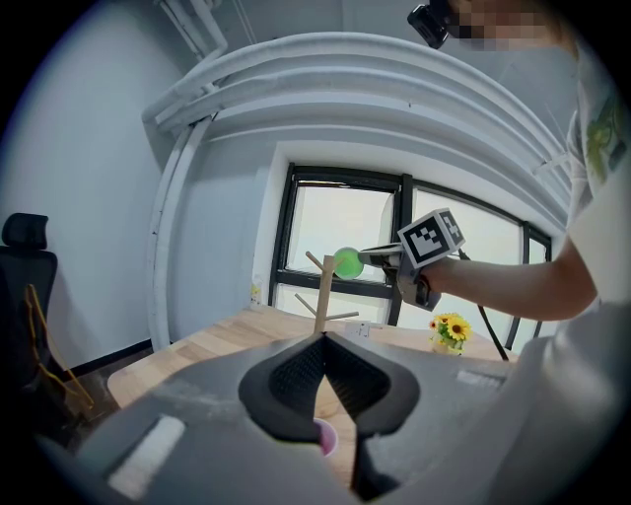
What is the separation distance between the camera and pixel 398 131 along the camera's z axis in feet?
2.417

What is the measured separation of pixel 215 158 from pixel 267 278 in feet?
3.466

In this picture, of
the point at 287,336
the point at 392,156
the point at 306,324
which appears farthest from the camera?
the point at 392,156

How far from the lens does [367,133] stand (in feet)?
2.489

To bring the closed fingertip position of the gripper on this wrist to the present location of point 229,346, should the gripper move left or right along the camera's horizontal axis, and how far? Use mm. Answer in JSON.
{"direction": "left", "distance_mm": 308}

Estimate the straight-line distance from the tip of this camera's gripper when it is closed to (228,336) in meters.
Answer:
0.548

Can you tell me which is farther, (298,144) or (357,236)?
(357,236)

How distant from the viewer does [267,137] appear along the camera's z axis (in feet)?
2.778

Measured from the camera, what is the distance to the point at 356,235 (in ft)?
3.629

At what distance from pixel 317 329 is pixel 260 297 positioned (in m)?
0.595

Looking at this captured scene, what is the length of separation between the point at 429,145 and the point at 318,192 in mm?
875

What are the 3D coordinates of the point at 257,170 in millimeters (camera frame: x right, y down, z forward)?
(-396, -559, 842)

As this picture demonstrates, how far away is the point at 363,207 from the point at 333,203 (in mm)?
233

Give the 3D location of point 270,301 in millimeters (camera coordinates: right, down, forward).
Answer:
(-368, 342, 1071)

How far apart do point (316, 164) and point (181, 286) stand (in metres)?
1.462

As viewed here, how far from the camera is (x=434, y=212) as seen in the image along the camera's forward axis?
0.170 meters

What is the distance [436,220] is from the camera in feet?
0.558

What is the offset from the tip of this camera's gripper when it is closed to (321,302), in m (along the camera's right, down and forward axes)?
(-0.003, 0.035, 0.168)

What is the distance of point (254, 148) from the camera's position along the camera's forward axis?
2.816ft

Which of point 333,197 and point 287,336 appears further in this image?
point 333,197

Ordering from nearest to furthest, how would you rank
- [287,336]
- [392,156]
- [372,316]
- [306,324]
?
[287,336] < [306,324] < [392,156] < [372,316]

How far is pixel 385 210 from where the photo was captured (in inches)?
41.98

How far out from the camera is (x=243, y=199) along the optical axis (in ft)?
2.801

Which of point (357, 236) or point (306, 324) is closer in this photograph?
point (306, 324)

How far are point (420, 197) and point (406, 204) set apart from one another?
0.212m

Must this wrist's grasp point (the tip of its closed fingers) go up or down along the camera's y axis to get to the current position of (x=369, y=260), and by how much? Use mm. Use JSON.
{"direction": "up", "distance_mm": 44}

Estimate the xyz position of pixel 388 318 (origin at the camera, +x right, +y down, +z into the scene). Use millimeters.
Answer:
(498, 441, 961)
